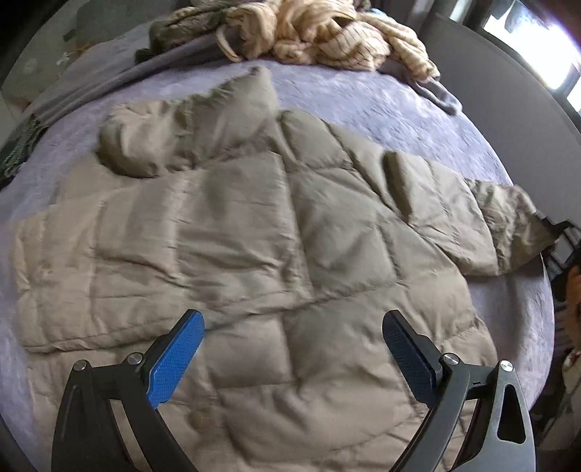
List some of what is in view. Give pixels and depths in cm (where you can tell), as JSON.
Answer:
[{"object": "lilac bed cover", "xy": [399, 108], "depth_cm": 33.4}, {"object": "large khaki quilted puffer jacket", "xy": [254, 247], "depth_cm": 16.7}, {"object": "grey garment", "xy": [108, 80]}]

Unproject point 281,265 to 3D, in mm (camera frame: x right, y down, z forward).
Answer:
(-7, 14, 170)

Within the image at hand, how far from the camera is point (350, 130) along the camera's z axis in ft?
0.788

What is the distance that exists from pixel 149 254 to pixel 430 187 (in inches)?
11.37

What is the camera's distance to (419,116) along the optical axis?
33.7cm

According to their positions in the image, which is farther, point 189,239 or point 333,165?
point 333,165

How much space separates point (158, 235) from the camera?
15.0cm

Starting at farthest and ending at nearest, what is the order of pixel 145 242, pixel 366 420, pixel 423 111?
pixel 423 111, pixel 145 242, pixel 366 420

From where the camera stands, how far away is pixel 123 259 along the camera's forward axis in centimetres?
14.1

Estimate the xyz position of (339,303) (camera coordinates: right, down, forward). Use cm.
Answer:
(3.4, 4.1, 15.7)

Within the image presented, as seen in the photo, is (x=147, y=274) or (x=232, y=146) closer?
(x=147, y=274)

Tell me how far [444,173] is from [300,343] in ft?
0.928

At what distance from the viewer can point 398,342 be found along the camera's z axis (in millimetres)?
87

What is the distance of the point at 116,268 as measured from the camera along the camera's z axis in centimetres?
13.8

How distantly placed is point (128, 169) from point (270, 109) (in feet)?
0.547

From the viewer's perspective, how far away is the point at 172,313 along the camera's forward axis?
0.443 ft

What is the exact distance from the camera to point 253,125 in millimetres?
205

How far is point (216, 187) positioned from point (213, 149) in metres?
0.054
